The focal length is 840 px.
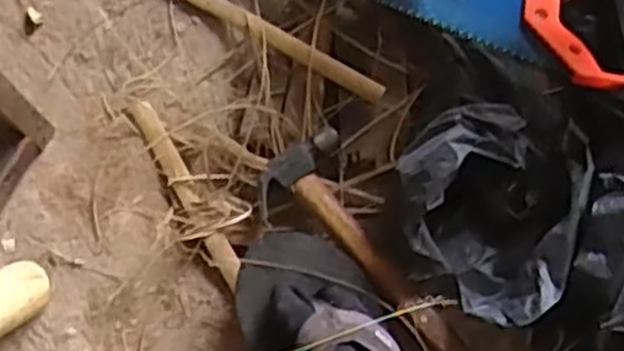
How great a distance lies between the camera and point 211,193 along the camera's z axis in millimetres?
705

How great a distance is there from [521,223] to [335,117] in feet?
0.597

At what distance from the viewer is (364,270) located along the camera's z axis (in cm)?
68.2

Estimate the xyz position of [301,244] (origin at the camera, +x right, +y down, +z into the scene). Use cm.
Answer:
(-0.8, 5.5, 66.7)

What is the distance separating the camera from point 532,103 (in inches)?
27.03

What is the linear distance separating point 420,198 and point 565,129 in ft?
0.493

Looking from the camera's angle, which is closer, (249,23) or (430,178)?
(430,178)

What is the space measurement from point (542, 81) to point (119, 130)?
1.175ft

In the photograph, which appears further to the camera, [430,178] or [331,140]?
[331,140]

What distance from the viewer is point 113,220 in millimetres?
693

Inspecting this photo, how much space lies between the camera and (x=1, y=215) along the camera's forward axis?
27.18 inches

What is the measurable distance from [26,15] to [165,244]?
9.30 inches

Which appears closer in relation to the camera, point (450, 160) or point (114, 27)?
point (450, 160)

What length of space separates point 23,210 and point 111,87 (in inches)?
4.96

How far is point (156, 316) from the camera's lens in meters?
0.696

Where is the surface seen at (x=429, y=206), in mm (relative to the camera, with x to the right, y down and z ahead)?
(88, 24, 629)

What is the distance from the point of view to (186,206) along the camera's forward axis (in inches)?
27.61

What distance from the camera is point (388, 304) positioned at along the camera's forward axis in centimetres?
67.2

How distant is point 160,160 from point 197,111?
52 millimetres

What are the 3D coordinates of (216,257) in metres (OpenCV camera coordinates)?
(-0.079, 0.068, 0.699)

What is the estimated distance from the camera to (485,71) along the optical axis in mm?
688
